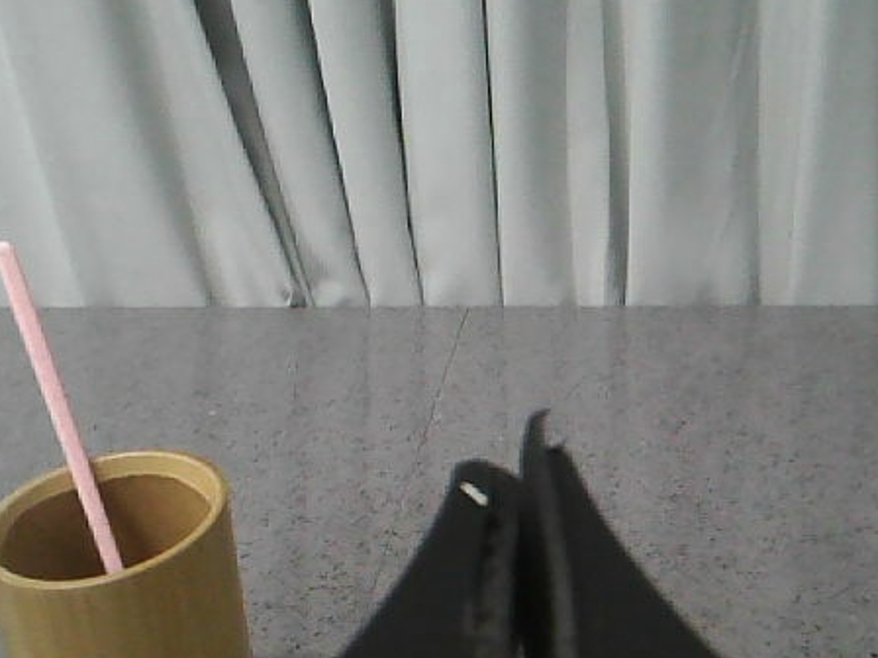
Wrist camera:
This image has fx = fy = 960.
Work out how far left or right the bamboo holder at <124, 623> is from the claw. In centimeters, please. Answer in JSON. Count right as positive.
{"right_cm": -12.2}
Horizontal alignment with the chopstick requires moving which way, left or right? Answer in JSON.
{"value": "left"}
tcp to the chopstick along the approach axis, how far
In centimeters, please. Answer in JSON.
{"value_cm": 21.8}
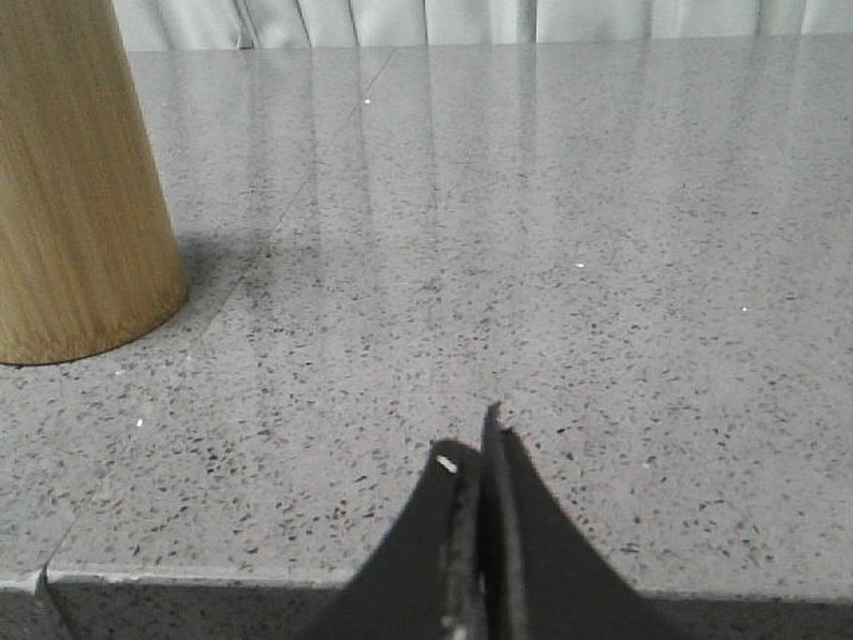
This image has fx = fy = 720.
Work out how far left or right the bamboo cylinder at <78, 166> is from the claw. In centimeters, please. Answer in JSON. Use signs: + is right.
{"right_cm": -13.1}
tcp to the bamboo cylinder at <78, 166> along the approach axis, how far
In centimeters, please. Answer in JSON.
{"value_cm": 14.0}
